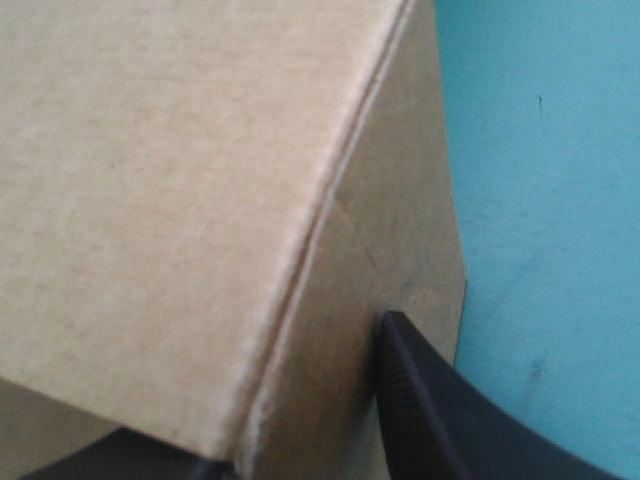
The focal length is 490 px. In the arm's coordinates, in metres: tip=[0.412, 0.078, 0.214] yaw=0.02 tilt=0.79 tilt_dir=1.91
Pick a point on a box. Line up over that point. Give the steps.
Box: pixel (225, 194)
Where the gripper would land: (324, 346)
Gap right in the image ≈ 0.001 m
Gap up in the image ≈ 0.016 m
Image right, in the arm's axes = (cos(yaw), sin(yaw)) = (cos(0.02), sin(0.02)) = (1.000, 0.020)
Image up, in the arm's axes = (-sin(yaw), cos(yaw)) = (-0.020, 1.000)
Move = gap right * image right + gap up * image up = 0.001 * (1.000, 0.020) + 0.016 * (-0.020, 1.000) = (0.001, 0.016) m
New position = tip + move = (0.412, 0.078) + (0.001, 0.016) = (0.413, 0.094) m
Length of the move = sqrt(0.001^2 + 0.016^2) = 0.016 m
Lined up to begin with (within 0.02 m)? 0.016 < 0.02, so yes
